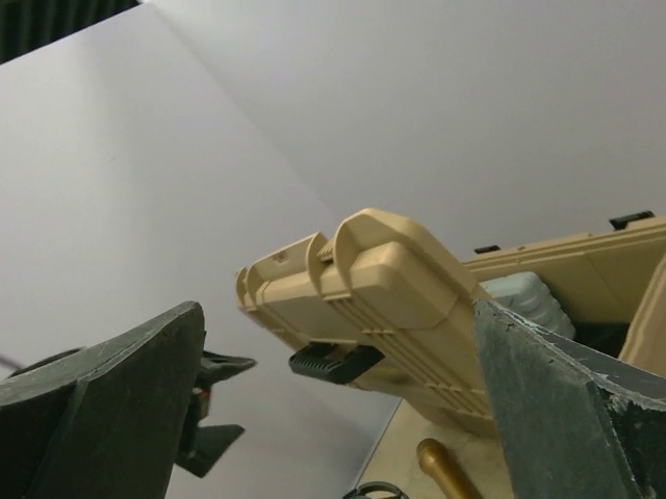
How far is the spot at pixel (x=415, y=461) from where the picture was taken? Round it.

0.72 m

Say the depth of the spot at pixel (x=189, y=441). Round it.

0.47 m

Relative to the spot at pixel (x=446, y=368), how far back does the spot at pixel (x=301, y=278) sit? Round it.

0.08 m

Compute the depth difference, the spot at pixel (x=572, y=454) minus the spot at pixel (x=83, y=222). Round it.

-0.66 m

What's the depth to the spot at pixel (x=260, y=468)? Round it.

0.77 m

